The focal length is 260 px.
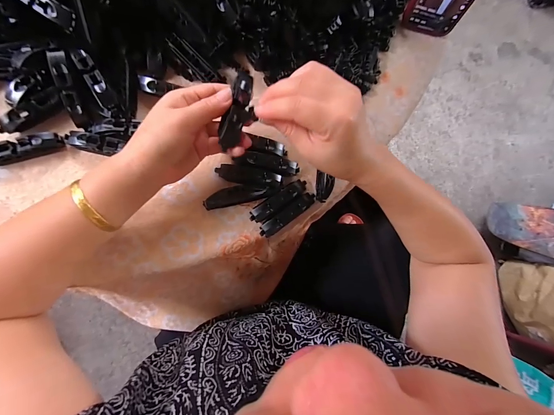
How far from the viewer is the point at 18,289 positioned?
0.723ft

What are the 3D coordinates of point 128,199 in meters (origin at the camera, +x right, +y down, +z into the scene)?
(-0.136, -0.008, 0.237)

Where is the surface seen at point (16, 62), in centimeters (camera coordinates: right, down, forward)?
(-25.9, -14.4, 25.9)

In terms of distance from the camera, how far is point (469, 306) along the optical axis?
277mm

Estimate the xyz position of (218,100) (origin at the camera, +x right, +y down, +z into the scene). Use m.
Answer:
(-0.053, -0.098, 0.240)

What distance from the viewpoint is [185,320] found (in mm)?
389

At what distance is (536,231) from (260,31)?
4.760 feet

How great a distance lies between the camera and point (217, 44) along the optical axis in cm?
30.9

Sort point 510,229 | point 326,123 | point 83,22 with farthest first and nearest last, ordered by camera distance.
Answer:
point 510,229, point 83,22, point 326,123

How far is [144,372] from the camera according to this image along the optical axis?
263 millimetres

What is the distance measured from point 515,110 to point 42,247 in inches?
64.58

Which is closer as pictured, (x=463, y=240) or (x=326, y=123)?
(x=326, y=123)

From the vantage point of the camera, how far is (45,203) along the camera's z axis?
23.1 cm

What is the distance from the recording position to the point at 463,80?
3.831ft

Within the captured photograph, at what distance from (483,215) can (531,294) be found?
381 millimetres

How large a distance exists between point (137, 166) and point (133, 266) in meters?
0.13

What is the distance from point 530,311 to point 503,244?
293mm

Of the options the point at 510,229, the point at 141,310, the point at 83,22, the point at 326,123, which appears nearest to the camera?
the point at 326,123

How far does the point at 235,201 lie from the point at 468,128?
129.3cm

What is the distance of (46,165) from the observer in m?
0.29

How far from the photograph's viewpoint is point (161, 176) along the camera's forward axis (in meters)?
0.24

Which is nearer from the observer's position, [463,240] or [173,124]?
[173,124]

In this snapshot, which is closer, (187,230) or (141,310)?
(187,230)
